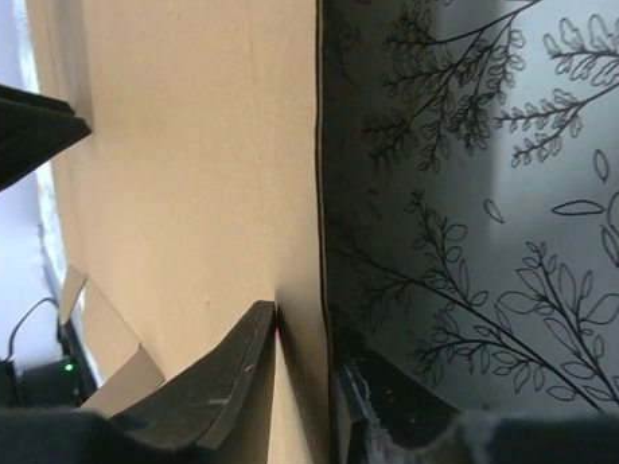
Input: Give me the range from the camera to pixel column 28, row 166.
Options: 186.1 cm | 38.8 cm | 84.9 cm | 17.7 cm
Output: 38.8 cm
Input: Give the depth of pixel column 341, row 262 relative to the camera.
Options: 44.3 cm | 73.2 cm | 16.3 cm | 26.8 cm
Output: 16.3 cm
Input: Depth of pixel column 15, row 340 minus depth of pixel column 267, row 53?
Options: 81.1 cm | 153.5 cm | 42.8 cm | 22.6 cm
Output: 81.1 cm
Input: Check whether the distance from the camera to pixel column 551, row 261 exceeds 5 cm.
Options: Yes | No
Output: Yes
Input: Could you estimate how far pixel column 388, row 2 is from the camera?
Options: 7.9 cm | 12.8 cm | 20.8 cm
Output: 12.8 cm
